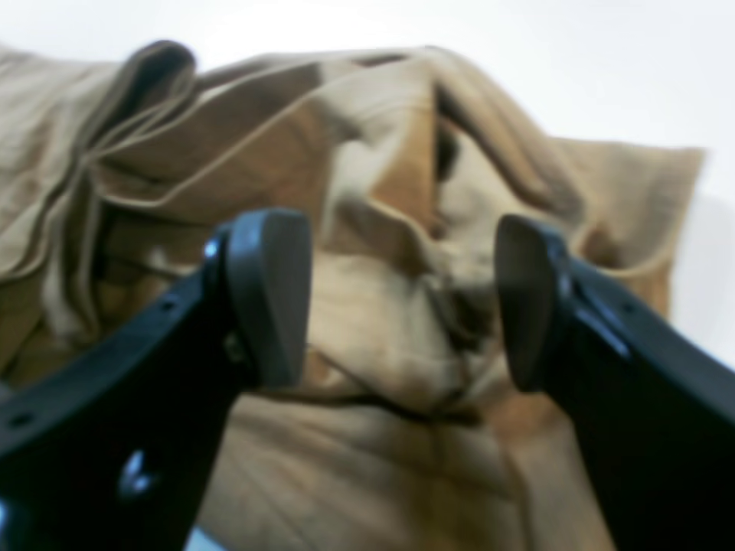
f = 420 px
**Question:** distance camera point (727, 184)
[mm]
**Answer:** approximately 140 mm

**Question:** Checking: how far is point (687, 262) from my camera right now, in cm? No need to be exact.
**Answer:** approximately 14 cm

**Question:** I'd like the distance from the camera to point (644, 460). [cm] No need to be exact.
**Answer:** approximately 6 cm

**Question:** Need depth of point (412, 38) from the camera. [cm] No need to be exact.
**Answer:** approximately 20 cm

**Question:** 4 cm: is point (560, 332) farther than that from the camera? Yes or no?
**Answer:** yes

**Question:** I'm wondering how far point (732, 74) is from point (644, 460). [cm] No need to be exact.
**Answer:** approximately 17 cm

